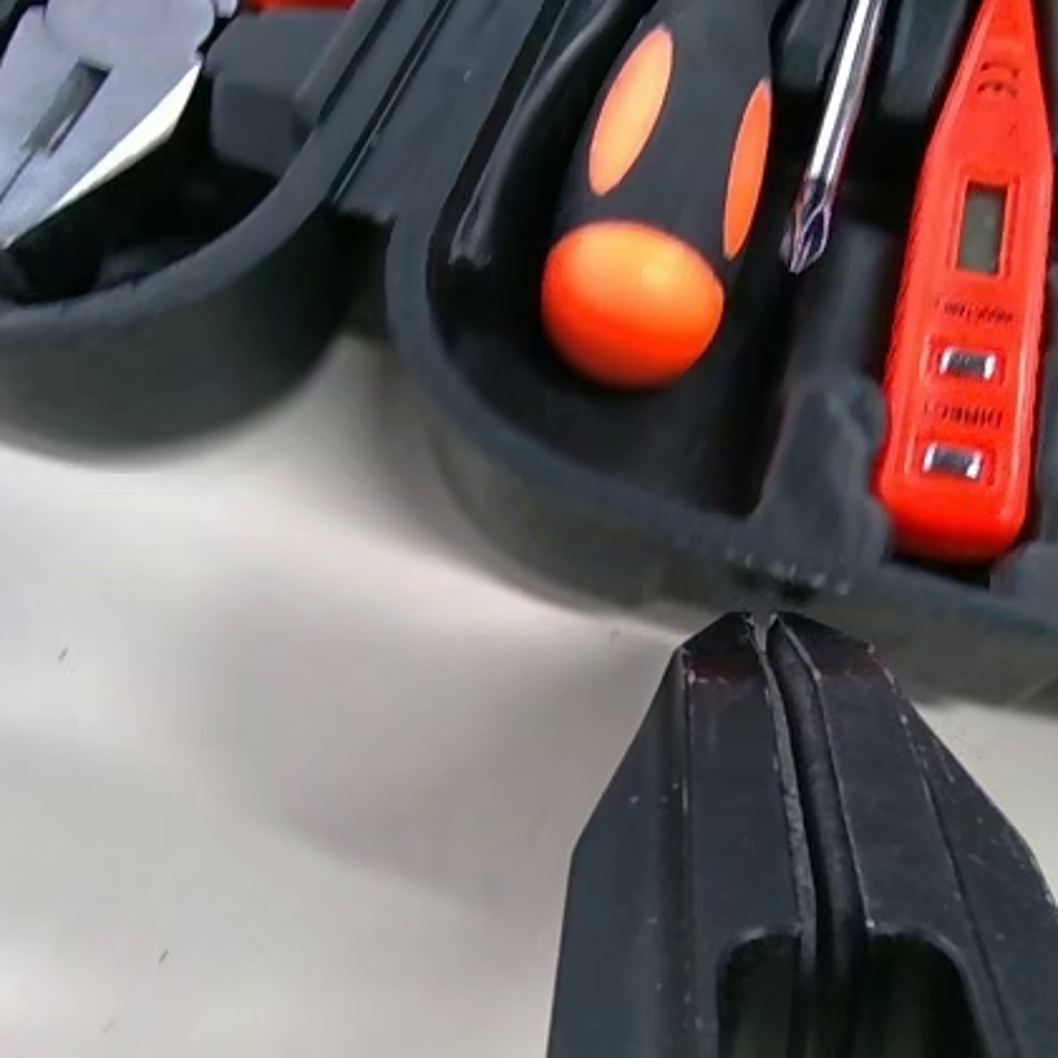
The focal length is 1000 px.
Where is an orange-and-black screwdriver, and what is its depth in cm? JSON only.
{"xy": [668, 167], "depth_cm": 10.9}
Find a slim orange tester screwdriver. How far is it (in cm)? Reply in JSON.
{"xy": [966, 348], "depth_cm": 11.1}
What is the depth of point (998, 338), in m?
0.112
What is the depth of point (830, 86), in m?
0.127
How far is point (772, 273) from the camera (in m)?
0.127
